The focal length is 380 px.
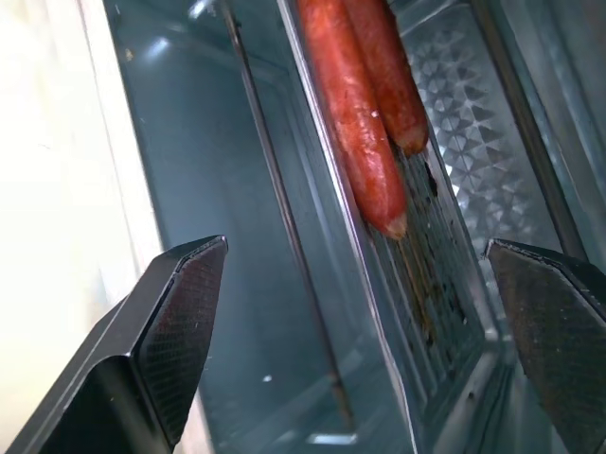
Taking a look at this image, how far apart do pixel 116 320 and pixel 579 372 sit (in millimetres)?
83

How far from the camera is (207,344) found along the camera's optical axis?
0.082m

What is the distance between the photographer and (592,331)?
65 millimetres

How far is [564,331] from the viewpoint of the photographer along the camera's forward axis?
70 millimetres

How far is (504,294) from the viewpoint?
0.316 ft

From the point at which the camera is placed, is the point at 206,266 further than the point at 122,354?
Yes

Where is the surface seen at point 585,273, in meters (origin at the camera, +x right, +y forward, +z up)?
(0.055, 0.071, -0.009)

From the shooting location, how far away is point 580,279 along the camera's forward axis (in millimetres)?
69

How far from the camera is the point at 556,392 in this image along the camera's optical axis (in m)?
0.074

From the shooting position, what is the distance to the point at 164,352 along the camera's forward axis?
6.5 centimetres

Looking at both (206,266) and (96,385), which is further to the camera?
(206,266)

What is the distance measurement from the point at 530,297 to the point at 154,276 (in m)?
0.080

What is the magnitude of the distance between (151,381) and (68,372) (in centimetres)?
1.2

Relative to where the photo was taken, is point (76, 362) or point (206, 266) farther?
point (206, 266)

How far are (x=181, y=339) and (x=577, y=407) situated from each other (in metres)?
0.075

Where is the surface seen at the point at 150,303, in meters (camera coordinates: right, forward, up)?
(-0.026, 0.066, -0.013)

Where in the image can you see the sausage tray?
[417,189]

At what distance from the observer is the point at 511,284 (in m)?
0.091
